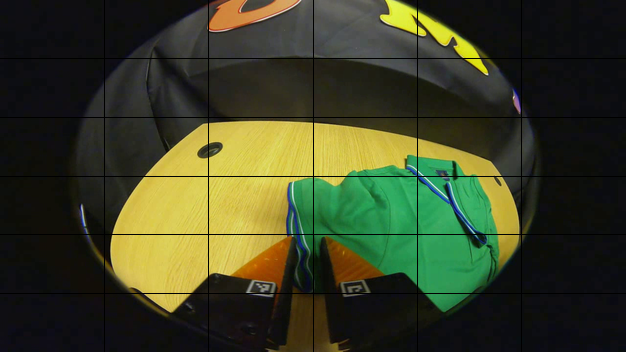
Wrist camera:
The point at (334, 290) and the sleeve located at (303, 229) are 9cm apart.
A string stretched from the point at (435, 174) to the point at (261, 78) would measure 40cm.
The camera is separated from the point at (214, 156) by 24cm.
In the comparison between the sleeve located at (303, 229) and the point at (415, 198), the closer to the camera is the sleeve located at (303, 229).
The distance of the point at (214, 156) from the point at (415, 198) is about 33cm.
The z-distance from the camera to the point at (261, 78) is 25cm.
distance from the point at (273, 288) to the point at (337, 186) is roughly 15cm
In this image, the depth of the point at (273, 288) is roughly 6cm.
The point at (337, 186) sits 19cm from the camera.
